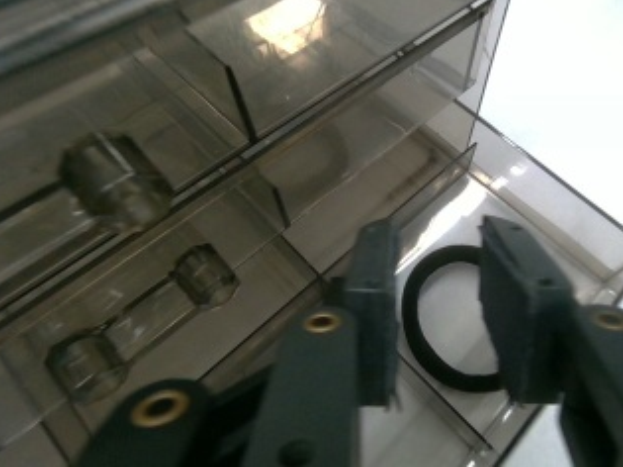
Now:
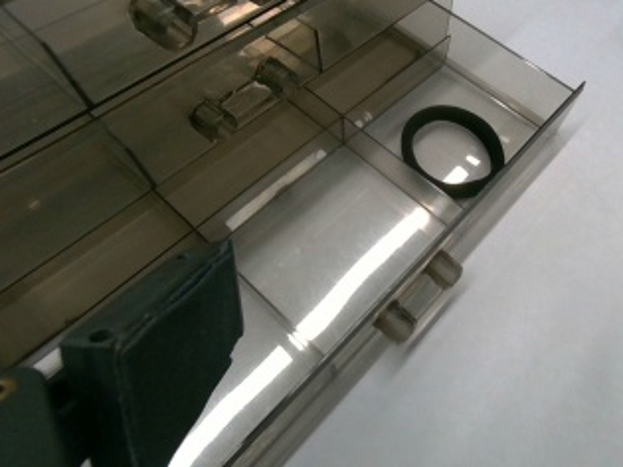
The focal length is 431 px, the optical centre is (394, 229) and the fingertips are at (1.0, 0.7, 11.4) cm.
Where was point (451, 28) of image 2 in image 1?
[477, 134]
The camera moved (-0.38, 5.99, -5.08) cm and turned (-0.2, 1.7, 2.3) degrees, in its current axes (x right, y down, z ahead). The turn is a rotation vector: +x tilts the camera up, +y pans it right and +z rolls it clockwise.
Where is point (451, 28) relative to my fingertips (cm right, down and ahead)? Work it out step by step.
Match in image 1: (477, 134)
Lens distortion: small
Corrected for the turn = (477, 134) rotated by (0.2, -1.7, -2.3) degrees = (460, 130)
Parallax in y = 130 − 28 = 102 px
Pixels from centre = 130 − 229 = -99 px
Depth = (focal length × move down − pixels from centre × move ahead) / parallax = (431 × 5.99 − (-99) × (-5.08)) / 102 = (2581.69 − 502.92) / 102 = 2078.77 / 102 = 20.4 cm
Right of the camera = (x − centre x) × depth / focal length = (451 − 394) × 20.4 / 431 = 2.7 cm
Down from the camera = (y − centre y) × depth / focal length = (28 − 229) × 20.4 / 431 = -9.5 cm
Offset = (right, down, depth) − fingertips = (2.7, -9.5, 20.4) − (1.0, 0.7, 11.4) = (1.7, -10.2, 9.0) cm
Is that point where the fingertips would close? no
